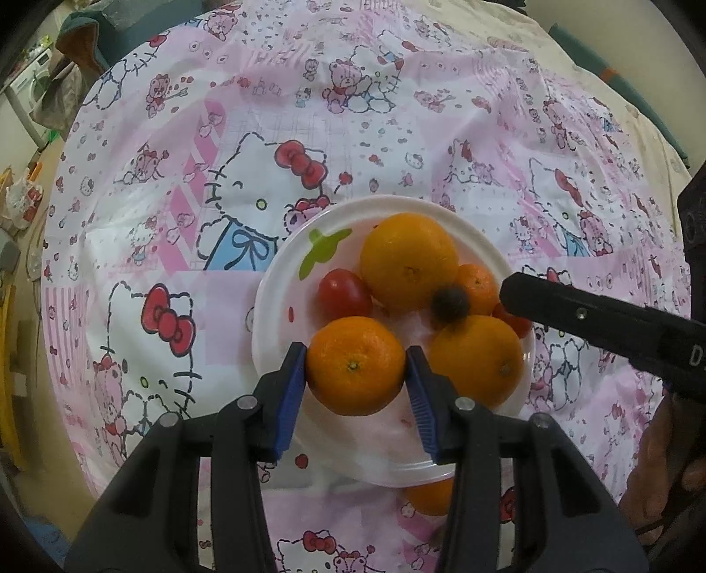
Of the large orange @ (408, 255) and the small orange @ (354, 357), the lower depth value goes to the small orange.
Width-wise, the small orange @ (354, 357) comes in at 4.0 cm.
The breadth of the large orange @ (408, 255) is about 5.9 cm.
